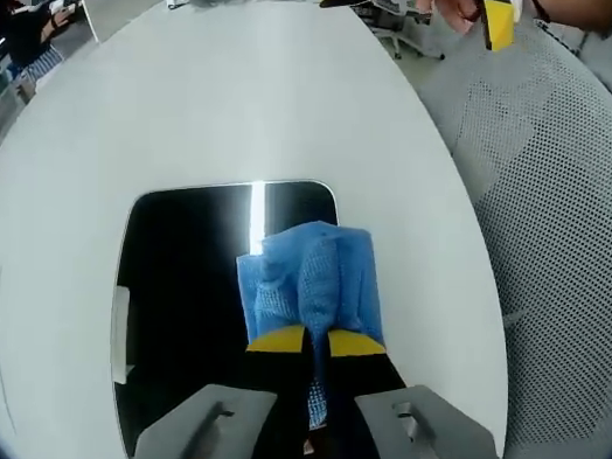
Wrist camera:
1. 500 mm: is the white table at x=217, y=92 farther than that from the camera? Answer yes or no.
No
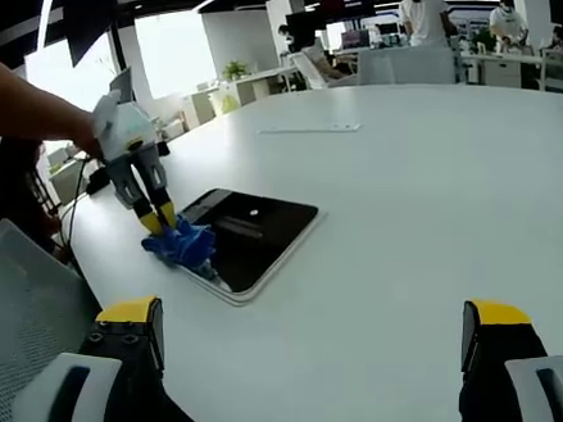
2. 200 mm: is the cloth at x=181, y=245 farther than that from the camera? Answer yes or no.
Yes
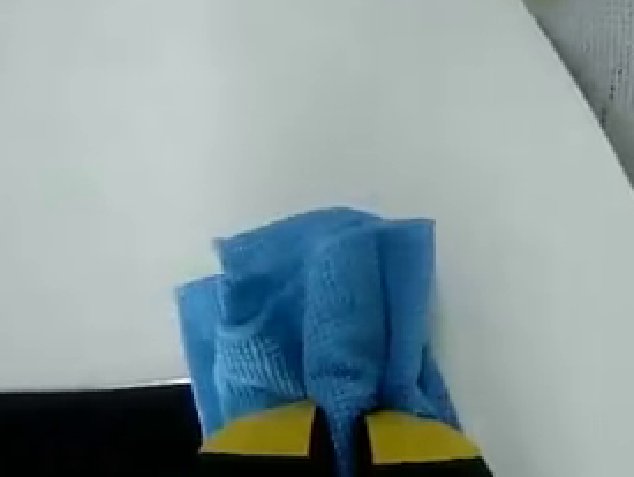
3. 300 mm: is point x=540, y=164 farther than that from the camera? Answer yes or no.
No
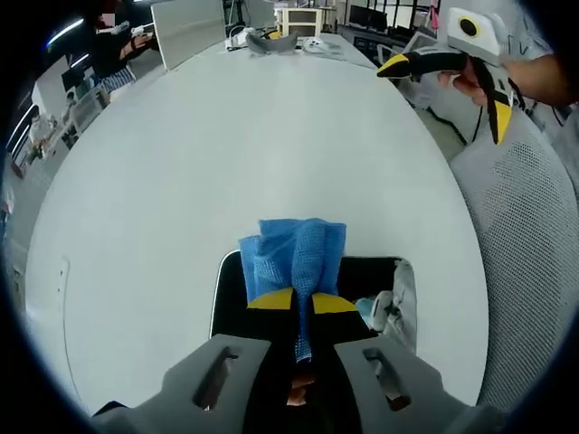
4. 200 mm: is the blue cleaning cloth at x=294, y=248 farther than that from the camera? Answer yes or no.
No
